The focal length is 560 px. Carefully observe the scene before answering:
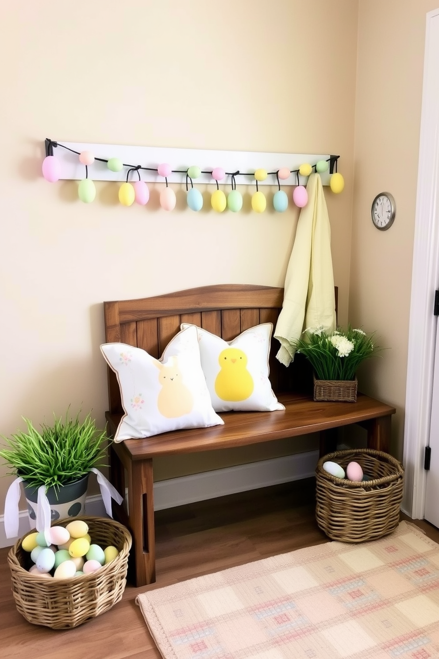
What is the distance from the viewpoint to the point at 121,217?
90.3 inches

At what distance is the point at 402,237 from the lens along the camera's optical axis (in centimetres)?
242

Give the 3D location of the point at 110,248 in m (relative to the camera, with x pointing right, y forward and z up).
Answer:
(-0.45, 2.29, 0.33)

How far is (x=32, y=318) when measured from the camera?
7.25 ft

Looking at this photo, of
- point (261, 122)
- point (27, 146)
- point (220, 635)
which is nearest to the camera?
point (220, 635)

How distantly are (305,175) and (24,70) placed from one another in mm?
1238

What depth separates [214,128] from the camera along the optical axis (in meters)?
2.39

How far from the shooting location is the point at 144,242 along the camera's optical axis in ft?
7.70

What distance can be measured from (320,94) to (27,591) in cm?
234

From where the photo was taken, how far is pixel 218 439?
2.09 m

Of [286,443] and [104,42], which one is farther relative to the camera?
[286,443]

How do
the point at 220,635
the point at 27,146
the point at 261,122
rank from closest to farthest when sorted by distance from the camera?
the point at 220,635 < the point at 27,146 < the point at 261,122

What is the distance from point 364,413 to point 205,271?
919 mm

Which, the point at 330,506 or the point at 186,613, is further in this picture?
the point at 330,506

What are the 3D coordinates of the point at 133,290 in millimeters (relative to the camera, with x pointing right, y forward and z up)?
(-362, 2354, 165)

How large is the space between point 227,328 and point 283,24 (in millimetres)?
1358

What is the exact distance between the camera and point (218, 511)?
2545mm

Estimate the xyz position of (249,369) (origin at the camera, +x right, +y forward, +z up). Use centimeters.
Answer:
(13, 236, -17)

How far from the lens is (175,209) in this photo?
2.38m

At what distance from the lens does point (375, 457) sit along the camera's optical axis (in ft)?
8.07

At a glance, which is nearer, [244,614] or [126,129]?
[244,614]

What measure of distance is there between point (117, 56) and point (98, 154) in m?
0.39

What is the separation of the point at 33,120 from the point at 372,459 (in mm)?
1957
